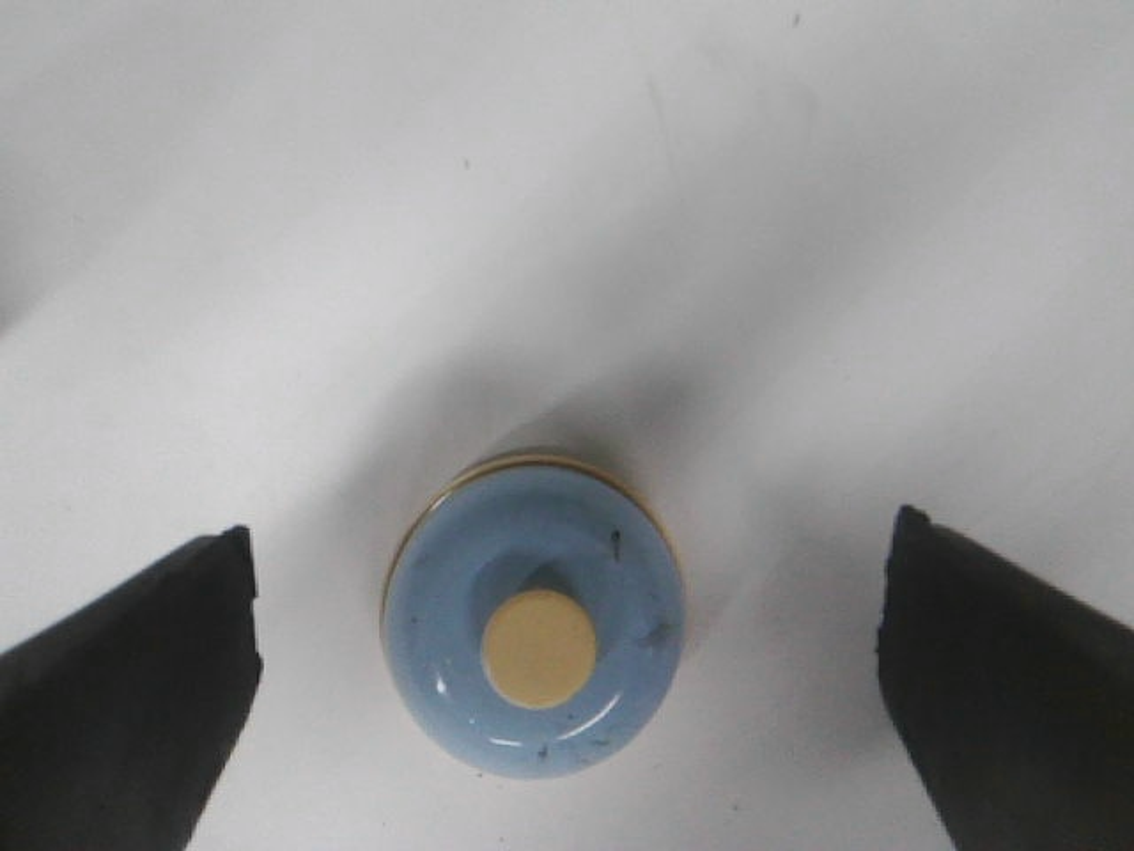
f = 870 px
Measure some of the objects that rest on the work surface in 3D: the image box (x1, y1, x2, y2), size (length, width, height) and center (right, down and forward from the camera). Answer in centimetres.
1. blue round knob: [383, 454, 684, 778]; [5.5, 5.3, 4.2]; [-0.6, 3.4, 16.9] cm

